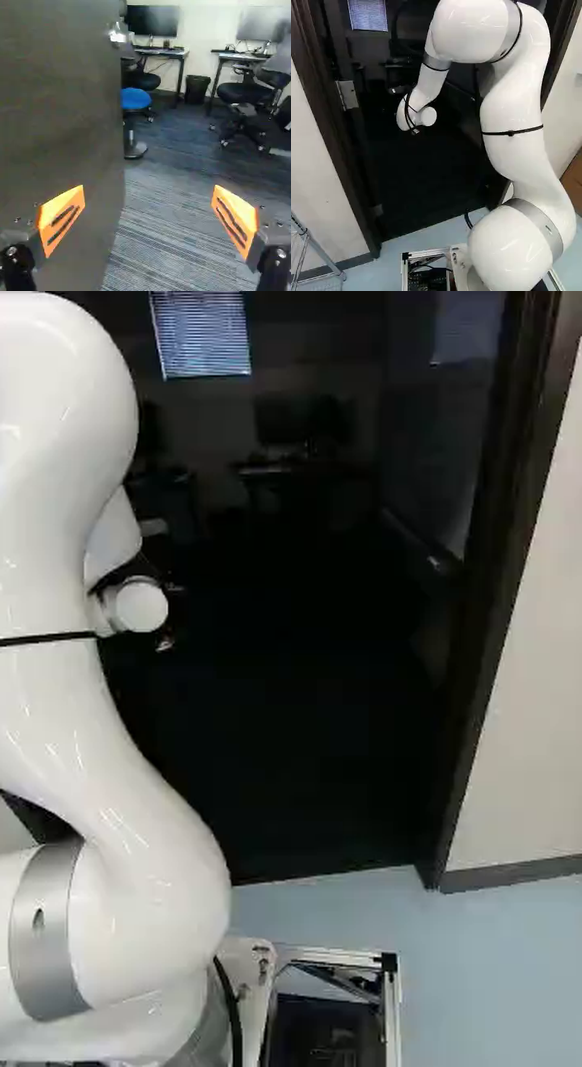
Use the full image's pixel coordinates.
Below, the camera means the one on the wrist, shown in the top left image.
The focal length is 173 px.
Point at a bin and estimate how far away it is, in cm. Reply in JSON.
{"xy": [196, 89], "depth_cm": 268.9}
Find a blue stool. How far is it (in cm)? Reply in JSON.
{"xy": [135, 99], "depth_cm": 132.2}
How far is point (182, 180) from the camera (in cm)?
141.0
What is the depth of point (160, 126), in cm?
216.1
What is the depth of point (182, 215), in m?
1.145
